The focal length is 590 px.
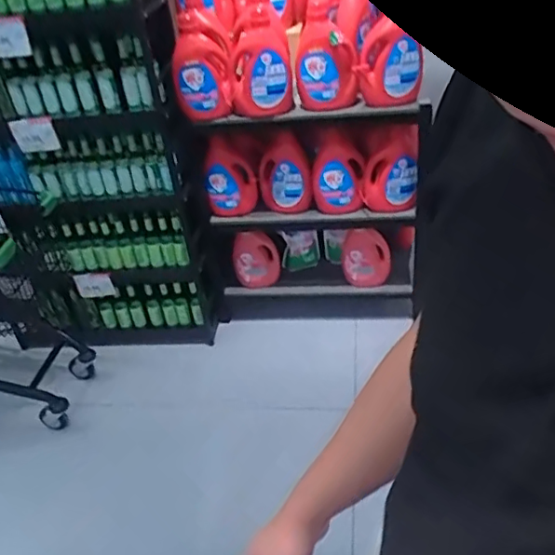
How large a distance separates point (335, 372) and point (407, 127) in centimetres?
103.8

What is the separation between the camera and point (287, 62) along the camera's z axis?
1.919m

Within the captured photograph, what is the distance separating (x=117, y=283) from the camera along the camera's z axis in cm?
232.5

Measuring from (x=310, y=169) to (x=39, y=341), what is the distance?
1.462 m

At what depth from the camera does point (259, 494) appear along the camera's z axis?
2257 millimetres

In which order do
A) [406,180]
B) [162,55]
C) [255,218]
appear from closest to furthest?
[162,55] → [406,180] → [255,218]

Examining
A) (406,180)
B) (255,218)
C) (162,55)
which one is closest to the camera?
(162,55)

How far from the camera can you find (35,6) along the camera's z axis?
1.600m

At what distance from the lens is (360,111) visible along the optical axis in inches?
76.13

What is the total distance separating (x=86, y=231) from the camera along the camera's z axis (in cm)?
227.5

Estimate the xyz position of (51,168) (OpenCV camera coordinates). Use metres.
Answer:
(-0.757, -0.367, 1.976)

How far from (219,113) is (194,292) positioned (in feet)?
2.369

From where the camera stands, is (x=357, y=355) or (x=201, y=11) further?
(x=357, y=355)

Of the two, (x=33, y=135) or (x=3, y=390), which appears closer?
(x=33, y=135)

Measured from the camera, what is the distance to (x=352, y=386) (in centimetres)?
246.5

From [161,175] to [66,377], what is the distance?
91.1 centimetres

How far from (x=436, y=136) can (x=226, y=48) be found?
67.67 inches

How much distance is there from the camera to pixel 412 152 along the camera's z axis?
79.59 inches

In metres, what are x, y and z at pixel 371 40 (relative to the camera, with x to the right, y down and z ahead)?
(0.295, -0.747, 1.858)

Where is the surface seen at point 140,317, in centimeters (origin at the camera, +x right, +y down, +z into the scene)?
(-58.2, 16.8, 249.5)

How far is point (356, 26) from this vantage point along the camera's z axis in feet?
6.198

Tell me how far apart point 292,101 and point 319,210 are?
0.405 metres

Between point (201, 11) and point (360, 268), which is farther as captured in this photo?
point (360, 268)
